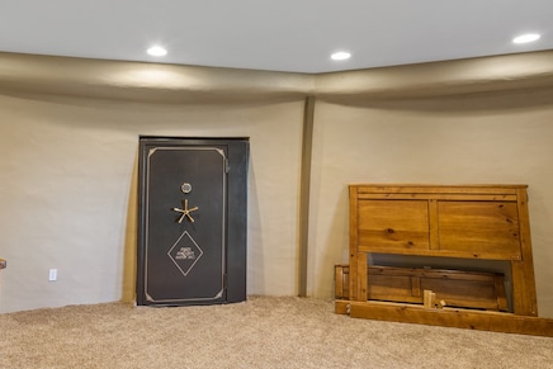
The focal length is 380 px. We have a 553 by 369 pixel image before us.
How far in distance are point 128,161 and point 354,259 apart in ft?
8.59

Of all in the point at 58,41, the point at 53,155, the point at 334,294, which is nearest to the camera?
the point at 58,41

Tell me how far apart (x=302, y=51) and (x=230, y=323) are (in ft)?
8.50

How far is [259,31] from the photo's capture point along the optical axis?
10.2ft

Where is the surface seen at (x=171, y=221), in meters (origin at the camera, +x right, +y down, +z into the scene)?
(-1.13, 0.40, 4.00)

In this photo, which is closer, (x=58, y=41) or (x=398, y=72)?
(x=58, y=41)

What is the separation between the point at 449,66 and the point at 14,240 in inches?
181

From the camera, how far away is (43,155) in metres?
3.69

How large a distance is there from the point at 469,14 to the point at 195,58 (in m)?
2.28

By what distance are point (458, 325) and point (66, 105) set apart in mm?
4383

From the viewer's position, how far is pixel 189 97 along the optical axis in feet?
13.4

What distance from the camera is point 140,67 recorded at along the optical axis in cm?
373

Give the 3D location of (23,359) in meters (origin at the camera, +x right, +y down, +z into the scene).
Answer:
(-1.79, 1.24, 2.49)

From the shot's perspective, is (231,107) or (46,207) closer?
(46,207)

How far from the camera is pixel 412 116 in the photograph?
4381 mm

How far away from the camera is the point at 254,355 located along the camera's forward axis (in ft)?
9.24

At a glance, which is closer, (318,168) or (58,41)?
(58,41)

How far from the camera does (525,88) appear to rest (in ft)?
13.4

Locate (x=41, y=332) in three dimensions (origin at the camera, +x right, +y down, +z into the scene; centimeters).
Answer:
(-198, 125, 298)

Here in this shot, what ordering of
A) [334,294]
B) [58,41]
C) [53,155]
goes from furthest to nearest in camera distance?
[334,294], [53,155], [58,41]

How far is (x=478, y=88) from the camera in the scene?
4.04 m

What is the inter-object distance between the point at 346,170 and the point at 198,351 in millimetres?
2569

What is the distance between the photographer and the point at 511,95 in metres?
4.18
